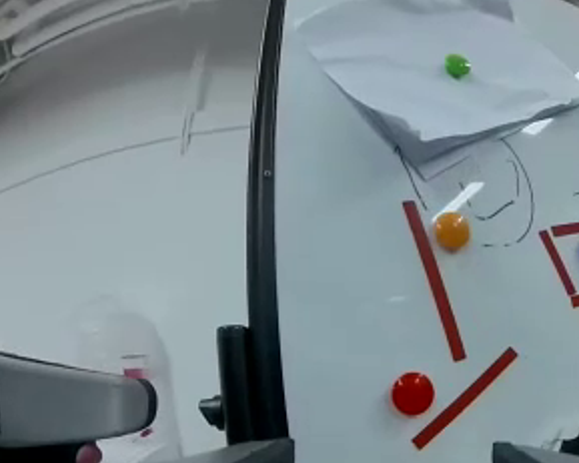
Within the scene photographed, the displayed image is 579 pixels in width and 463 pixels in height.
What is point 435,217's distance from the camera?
0.220 metres

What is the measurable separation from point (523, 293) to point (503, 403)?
9.2cm

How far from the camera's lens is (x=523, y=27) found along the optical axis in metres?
0.317

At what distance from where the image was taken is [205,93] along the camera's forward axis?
1.658 meters

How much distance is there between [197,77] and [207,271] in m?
1.136

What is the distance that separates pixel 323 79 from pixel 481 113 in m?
0.155

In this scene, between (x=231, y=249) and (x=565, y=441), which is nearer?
(x=565, y=441)

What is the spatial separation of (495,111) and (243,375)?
32.6 centimetres

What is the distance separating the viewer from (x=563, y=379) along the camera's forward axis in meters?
0.155

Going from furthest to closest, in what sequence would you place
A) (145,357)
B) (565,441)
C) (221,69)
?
(221,69) > (145,357) > (565,441)

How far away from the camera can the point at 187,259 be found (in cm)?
128.9

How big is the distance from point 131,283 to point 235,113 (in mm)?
927

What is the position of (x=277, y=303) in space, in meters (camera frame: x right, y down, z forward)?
(-0.009, 0.049, 0.208)

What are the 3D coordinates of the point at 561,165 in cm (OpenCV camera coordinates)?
(26.8, -8.4, 23.0)

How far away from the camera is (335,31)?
30.4 cm

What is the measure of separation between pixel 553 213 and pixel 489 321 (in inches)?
5.21

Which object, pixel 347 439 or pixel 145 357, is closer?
pixel 347 439

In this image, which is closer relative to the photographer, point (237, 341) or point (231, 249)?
point (237, 341)

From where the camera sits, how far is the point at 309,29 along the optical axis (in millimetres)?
305

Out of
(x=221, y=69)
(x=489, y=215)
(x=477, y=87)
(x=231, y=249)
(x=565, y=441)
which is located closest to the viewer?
(x=565, y=441)

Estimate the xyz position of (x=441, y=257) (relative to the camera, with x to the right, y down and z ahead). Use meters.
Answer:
(0.113, 0.017, 0.207)

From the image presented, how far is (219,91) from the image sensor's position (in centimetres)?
164.8

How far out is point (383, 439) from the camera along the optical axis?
0.537 ft
